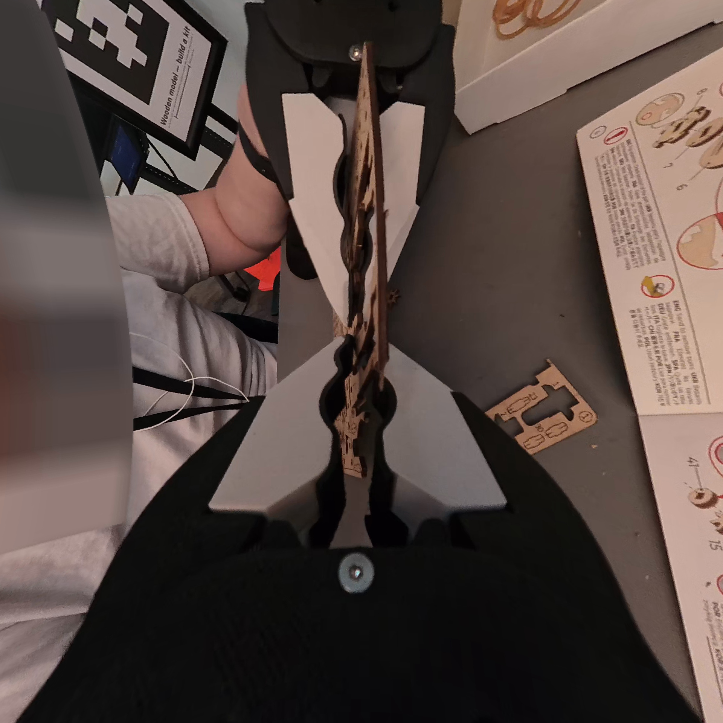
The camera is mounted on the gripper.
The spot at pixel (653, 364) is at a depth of 11 cm.
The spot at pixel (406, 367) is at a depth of 11 cm.
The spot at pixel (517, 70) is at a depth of 16 cm.
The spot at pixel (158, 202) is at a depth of 35 cm.
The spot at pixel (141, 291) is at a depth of 33 cm.
